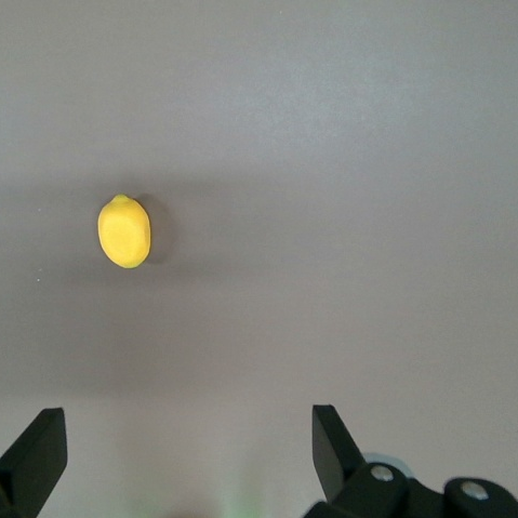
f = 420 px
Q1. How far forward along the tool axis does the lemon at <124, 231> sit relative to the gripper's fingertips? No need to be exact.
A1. Something like 34 centimetres.

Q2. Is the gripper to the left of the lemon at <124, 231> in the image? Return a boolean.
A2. false

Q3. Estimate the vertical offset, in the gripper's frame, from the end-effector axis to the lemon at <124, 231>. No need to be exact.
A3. Move the gripper 6 centimetres up.

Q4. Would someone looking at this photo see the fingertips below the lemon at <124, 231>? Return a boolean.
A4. True.

